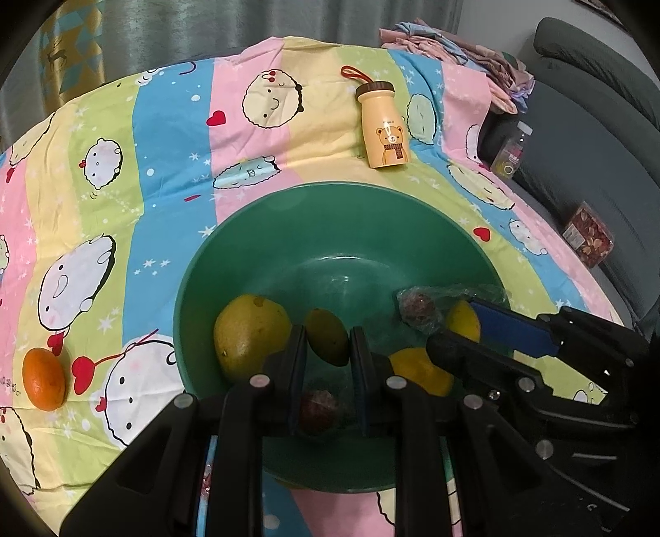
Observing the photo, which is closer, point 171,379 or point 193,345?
point 193,345

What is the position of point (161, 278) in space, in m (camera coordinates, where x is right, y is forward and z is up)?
(-0.175, 0.219, -0.009)

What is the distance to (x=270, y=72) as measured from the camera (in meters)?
0.271

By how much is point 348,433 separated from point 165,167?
15.57 inches

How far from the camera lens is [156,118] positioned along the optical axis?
0.804 feet

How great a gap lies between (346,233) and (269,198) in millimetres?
77

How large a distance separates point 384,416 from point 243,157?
0.371m

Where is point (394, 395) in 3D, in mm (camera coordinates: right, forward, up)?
(20, 72, -40)

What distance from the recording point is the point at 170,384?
157mm

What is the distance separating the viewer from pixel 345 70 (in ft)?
1.059

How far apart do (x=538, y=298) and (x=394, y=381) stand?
11.53 inches

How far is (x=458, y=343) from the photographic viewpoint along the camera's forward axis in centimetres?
9.2

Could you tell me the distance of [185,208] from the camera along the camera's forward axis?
29.2 cm

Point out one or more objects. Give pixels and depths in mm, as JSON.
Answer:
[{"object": "big lemon", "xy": [250, 341], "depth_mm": 141}, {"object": "bear bottle", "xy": [384, 124], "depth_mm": 326}, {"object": "bowl", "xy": [264, 231], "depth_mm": 192}, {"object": "small mango", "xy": [327, 337], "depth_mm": 112}, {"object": "bedsheet", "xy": [165, 136], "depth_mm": 266}, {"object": "dark red fruit", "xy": [317, 411], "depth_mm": 136}]

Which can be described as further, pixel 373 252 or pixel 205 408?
pixel 373 252

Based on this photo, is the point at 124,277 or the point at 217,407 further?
the point at 124,277

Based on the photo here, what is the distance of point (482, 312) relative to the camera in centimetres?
11.4

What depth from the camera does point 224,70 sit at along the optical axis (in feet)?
0.877
